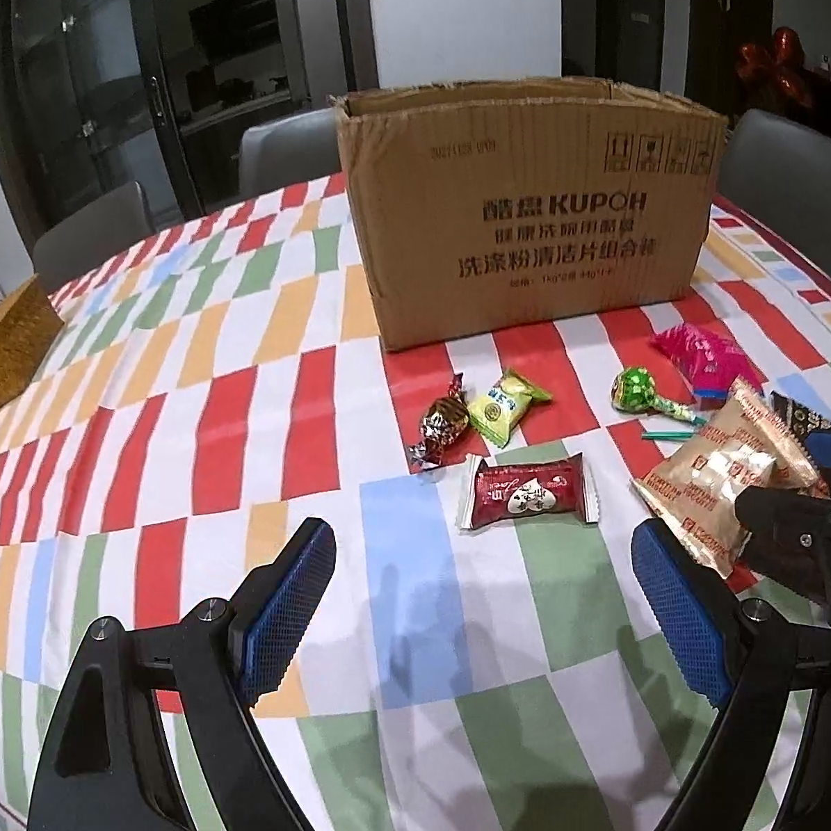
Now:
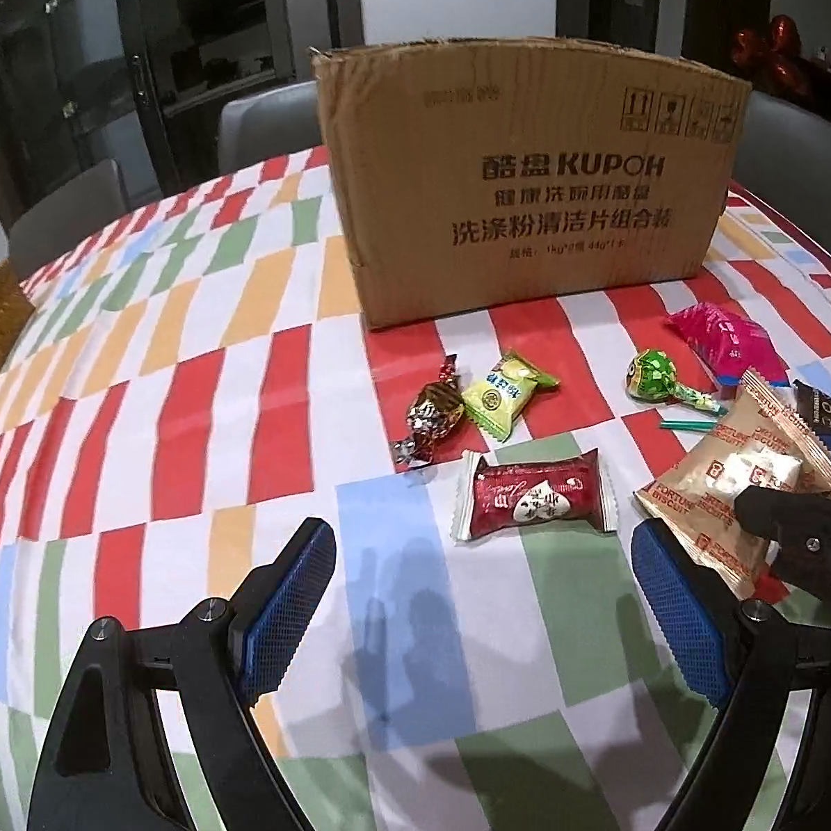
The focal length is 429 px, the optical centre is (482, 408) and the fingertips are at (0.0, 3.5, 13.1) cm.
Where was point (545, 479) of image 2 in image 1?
[535, 477]
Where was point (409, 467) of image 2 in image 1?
[421, 469]
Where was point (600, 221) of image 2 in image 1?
[590, 253]
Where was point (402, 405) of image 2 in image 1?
[415, 416]
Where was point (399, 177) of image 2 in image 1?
[411, 221]
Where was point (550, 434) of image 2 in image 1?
[543, 441]
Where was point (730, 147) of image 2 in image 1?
[709, 179]
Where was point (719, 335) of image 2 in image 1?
[695, 353]
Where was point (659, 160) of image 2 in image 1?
[641, 196]
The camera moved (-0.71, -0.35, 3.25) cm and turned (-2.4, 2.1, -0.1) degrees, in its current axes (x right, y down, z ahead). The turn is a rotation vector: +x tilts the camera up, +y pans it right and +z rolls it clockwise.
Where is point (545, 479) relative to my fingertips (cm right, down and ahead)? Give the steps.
In image 1: (535, 477)
Lens distortion: small
Without the rotation = (535, 477) rotated by (2.4, -2.1, 0.1) degrees = (519, 459)
Shift in x = 519 - 545 = -26 px
Pixels from centre = 519 - 482 = 37 px
Depth = (focal length * move right - pixels from centre * move ahead) / shift = (429 * (-0.71) - 37 * 3.25) / (-26) = (-304.59 - 120.25) / (-26) = -424.84 / (-26) = 16.3 cm
Right of the camera = (x - centre x) * depth / focal length = (545 - 482) * 16.3 / 429 = 2.4 cm
Down from the camera = (y - centre y) * depth / focal length = (479 - 408) * 16.3 / 429 = 2.7 cm
Offset = (right, down, depth) - fingertips = (2.4, 2.7, 16.3) - (0.0, 3.5, 13.1) = (2.4, -0.8, 3.2) cm
Between the fingers? no
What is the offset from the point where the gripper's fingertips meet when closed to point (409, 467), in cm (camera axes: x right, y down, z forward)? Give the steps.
In image 1: (421, 469)
Lens distortion: small
Without the rotation = (421, 469) rotated by (2.4, -2.1, 0.1) degrees = (405, 451)
Shift in y = 451 - 467 = -16 px
Pixels from centre = 451 - 408 = 43 px
Depth = (focal length * move down - pixels from centre * move ahead) / shift = (429 * (-0.35) - 43 * 3.25) / (-16) = (-150.15 - 139.75) / (-16) = -289.9 / (-16) = 18.1 cm
Right of the camera = (x - centre x) * depth / focal length = (409 - 482) * 18.1 / 429 = -3.1 cm
Down from the camera = (y - centre y) * depth / focal length = (467 - 408) * 18.1 / 429 = 2.5 cm
Offset = (right, down, depth) - fingertips = (-3.1, 2.5, 18.1) - (0.0, 3.5, 13.1) = (-3.1, -1.0, 5.0) cm
Between the fingers? no
